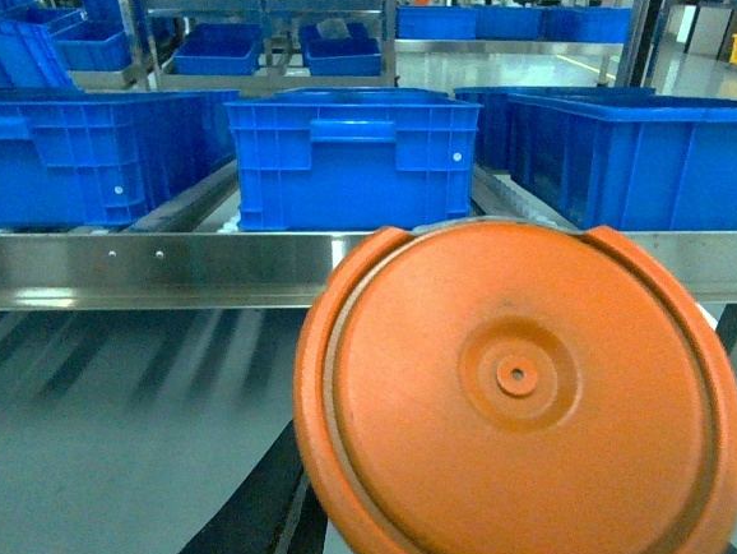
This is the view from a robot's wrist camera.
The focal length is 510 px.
Question: depth from camera for the surface at column 339, row 483
Use a full sentence.
Answer: The range from the camera to the surface at column 339, row 483 is 67 millimeters.

Question: How much distance lies between the surface at column 262, row 471 and the orange cap located at column 520, row 400, point to point? Use a full sentence.
Answer: The distance separating the surface at column 262, row 471 and the orange cap located at column 520, row 400 is roughly 38 millimeters.

Question: What depth would a depth sensor at the camera report for the surface at column 672, row 513? Use a full sentence.
Answer: Seen from the camera, the surface at column 672, row 513 lies at a depth of 63 millimeters.

Question: The surface at column 462, row 127 to the surface at column 339, row 483, how far? Use a full sentence.
Answer: The Euclidean distance from the surface at column 462, row 127 to the surface at column 339, row 483 measures 613 millimeters.

Question: Depth to the orange cap located at column 520, row 400, please. Use a full sentence.
Answer: From where the picture was taken, the orange cap located at column 520, row 400 is about 66 millimeters away.

Question: Could you tell me how far apart the surface at column 313, row 153 and the surface at column 72, row 243 really are? Use a full sentence.
Answer: The distance from the surface at column 313, row 153 to the surface at column 72, row 243 is 308 millimeters.

Question: From this vantage point, how far off is the surface at column 313, row 153? Use a full sentence.
Answer: Along the camera's viewing axis, the surface at column 313, row 153 is 632 millimeters out.

